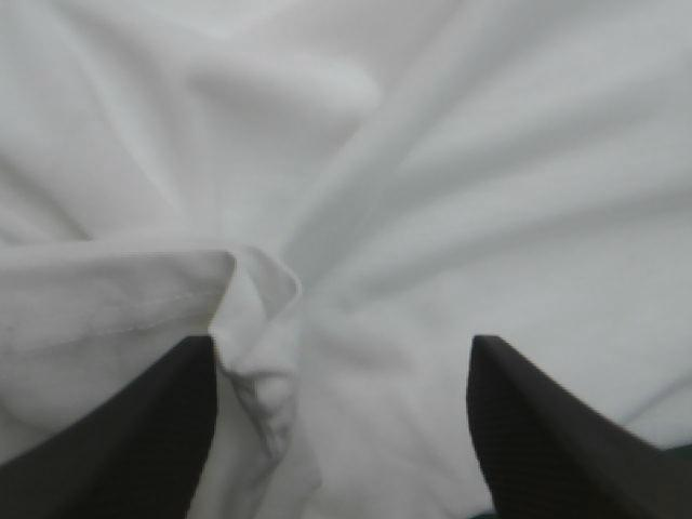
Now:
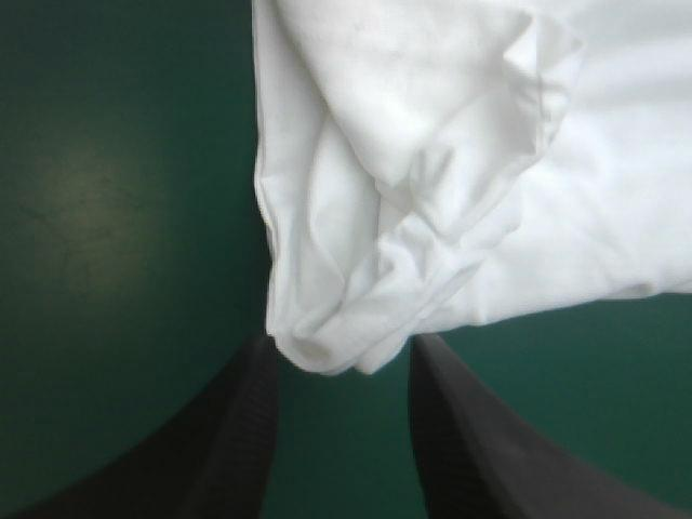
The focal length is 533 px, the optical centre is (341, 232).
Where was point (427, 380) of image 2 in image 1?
on the gripper
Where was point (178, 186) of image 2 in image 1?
out of view
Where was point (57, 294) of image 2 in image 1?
out of view
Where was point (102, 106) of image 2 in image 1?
out of view
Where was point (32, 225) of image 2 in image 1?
out of view
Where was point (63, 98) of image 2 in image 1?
out of view
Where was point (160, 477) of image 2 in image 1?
on the gripper
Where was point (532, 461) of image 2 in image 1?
on the gripper
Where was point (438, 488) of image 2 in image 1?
on the gripper
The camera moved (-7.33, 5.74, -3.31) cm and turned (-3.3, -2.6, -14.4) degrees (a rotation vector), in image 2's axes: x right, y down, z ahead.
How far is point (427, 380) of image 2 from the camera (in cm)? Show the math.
Same point in image 1: it moves with the camera, so can't triangulate
Estimated depth ≈ 9.8 cm
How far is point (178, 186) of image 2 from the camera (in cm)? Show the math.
Same point in image 1: out of view, so can't triangulate
Estimated depth ≈ 20.7 cm
